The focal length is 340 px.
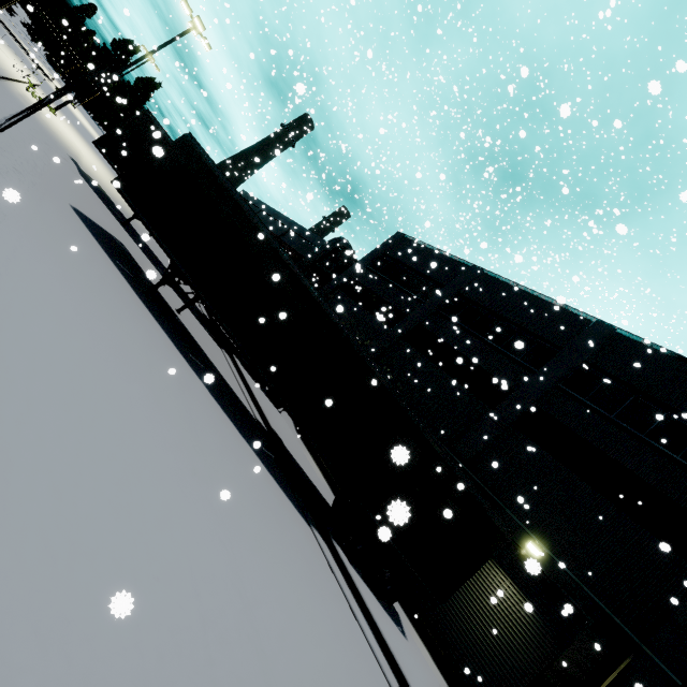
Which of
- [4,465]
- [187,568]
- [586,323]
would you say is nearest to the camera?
[4,465]

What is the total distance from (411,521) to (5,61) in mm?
26507

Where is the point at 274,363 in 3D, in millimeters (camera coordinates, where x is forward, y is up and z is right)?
(9805, -567, -1976)

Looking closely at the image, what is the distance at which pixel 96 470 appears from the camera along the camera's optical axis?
12.4 ft

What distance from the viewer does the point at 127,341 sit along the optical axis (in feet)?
23.0

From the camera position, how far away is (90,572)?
2.94m

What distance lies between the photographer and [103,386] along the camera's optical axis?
16.7 ft

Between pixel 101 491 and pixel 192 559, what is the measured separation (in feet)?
4.58

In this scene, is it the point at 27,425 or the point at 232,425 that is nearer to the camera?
the point at 27,425

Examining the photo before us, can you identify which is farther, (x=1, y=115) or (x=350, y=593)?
(x=1, y=115)

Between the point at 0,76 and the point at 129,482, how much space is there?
18.1 m

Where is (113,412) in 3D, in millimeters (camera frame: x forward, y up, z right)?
(4871, -982, -3265)

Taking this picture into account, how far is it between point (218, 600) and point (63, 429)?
2669 millimetres

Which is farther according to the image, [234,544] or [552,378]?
[552,378]

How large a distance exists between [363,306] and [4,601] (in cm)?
2279

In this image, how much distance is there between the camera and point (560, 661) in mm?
10656

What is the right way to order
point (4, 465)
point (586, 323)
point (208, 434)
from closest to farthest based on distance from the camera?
point (4, 465)
point (208, 434)
point (586, 323)

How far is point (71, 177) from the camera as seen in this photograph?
509 inches

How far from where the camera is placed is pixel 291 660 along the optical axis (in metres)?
4.54

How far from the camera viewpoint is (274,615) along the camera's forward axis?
4.89m

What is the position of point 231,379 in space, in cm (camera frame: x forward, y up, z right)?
(1323, -138, -432)

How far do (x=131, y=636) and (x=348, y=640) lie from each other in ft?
16.9

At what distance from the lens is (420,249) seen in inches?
1023
